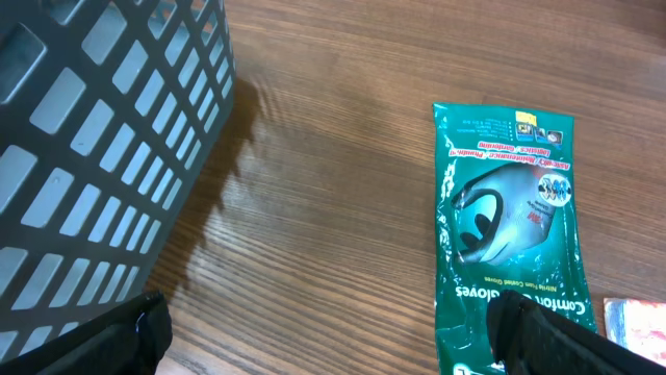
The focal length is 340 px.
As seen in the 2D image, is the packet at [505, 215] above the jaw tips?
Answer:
yes
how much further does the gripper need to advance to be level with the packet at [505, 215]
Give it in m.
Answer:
0.191
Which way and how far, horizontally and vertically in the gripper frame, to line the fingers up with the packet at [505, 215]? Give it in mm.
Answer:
155 to the right and 82 down
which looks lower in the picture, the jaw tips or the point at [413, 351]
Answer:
the point at [413, 351]
